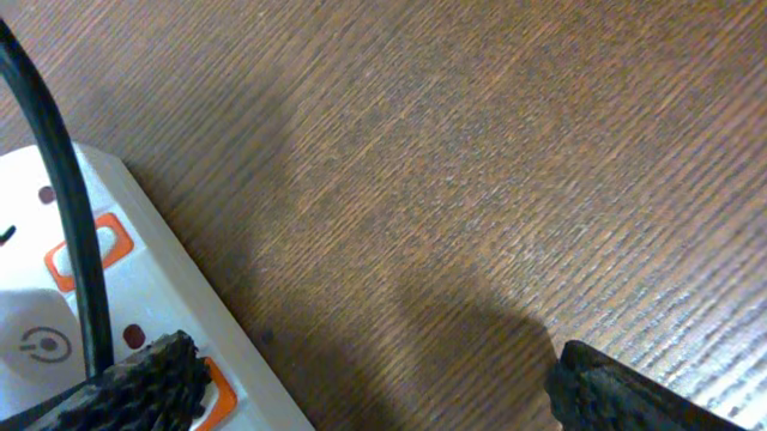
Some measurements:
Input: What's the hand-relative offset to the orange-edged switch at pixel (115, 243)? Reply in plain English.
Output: To get to the orange-edged switch at pixel (115, 243): 7.8 centimetres to the left, 1.6 centimetres up and 2.7 centimetres forward.
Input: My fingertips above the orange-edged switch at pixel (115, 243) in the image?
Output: No.
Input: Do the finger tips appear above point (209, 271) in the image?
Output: No.
